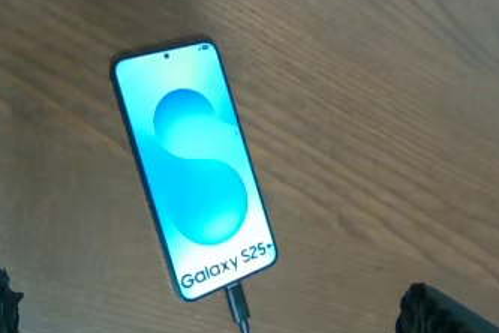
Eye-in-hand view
**Question:** What is the longest measurement of the phone at (176, 101)?
**Answer:** At its longest, the phone at (176, 101) measures roughly 15.8 centimeters.

**Question:** How far does the camera sit from the phone at (176, 101)?
**Answer:** The phone at (176, 101) sits 31.0 centimeters from the camera.

